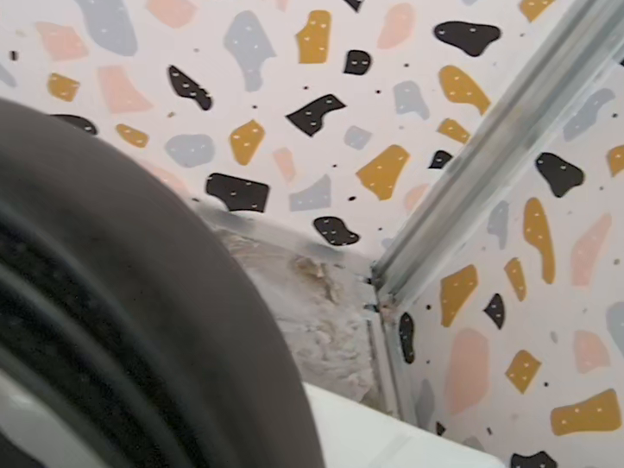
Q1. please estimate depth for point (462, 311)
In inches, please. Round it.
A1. 20 in

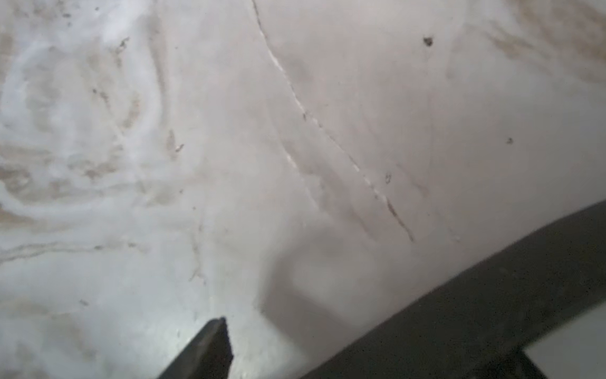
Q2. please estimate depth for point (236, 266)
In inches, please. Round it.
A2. 5 in

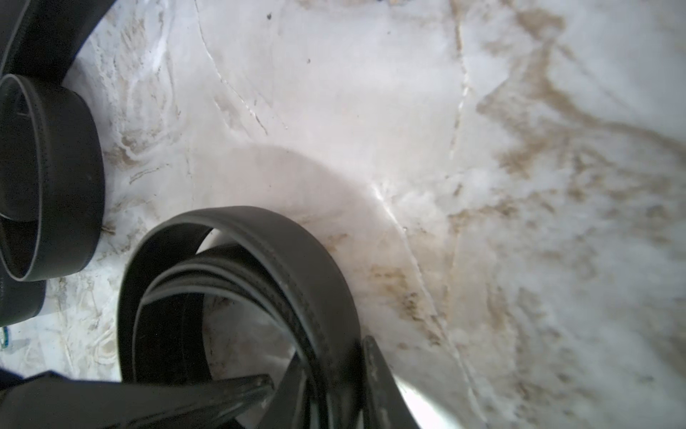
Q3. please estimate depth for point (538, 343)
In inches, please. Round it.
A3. 3 in

